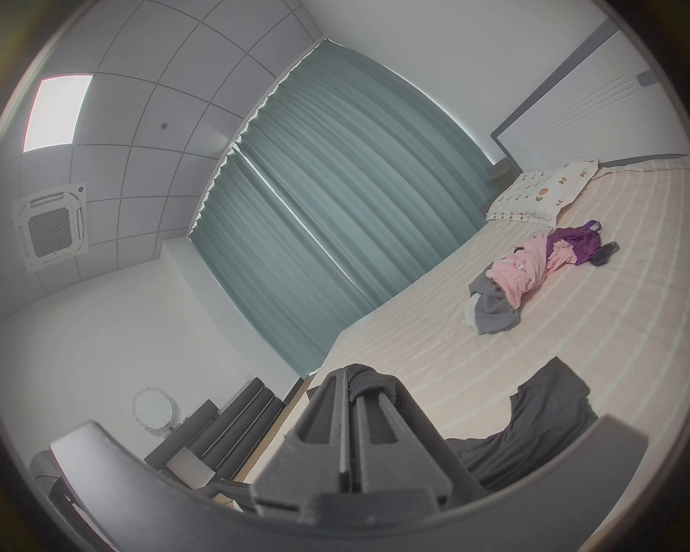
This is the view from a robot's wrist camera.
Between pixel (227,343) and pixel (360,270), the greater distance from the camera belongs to pixel (227,343).
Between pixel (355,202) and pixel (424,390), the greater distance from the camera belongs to pixel (355,202).
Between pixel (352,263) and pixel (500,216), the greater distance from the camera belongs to pixel (352,263).
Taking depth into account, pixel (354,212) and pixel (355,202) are 9 centimeters apart.
